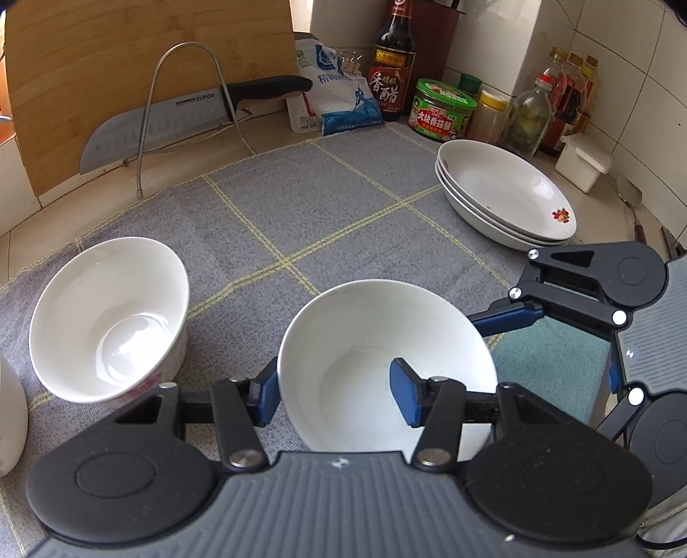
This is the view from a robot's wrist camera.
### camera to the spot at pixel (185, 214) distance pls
Approximately 10.4 in.

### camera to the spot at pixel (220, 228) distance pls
Approximately 10.4 in.

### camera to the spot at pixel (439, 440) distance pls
Approximately 2.6 in.

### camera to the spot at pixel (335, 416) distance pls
Approximately 6.0 in.

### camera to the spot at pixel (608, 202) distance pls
Approximately 19.3 in.

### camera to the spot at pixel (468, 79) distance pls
Approximately 17.3 in.

